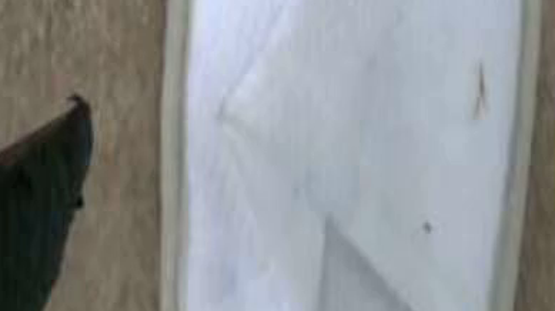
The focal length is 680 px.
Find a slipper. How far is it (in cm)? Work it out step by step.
Position in the image: (351, 54)
Edge pixels: (163, 121), (529, 139)
Size in pixels = √((529 - 163)² + (139 - 121)²) = 366 px
True size ≈ 10.3 cm
Depth = focal length × true size / size in pixels = 680 × 10.3 / 366 = 19.1 cm
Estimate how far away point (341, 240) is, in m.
0.170
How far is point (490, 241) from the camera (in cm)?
18.7
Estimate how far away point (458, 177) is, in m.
0.180
